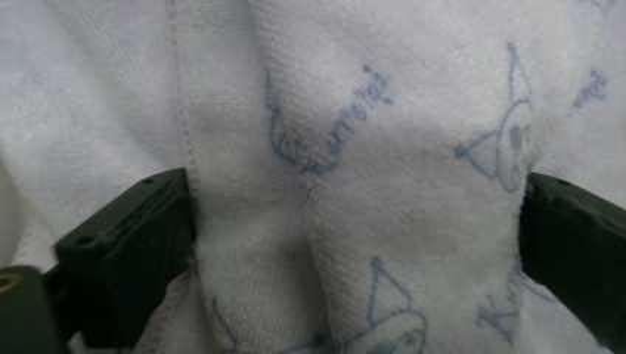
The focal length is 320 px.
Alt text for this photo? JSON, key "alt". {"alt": "Close-up of dark gripper jaws on either side of folded white fabric printed with blue doodles and lettering"}
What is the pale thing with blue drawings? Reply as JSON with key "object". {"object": "cloth"}
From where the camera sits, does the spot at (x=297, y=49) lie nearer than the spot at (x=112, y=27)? Yes
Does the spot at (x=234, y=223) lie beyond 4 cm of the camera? Yes
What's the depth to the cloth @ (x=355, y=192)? The cloth @ (x=355, y=192) lies at roughly 7 cm from the camera.
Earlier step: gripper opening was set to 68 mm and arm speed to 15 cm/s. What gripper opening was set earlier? The gripper opening was set to 68 mm.
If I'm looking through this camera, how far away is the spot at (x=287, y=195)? Relative to the camera, the spot at (x=287, y=195) sits at a depth of 8 cm.
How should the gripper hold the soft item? Pinch a fold gently, without snagging.
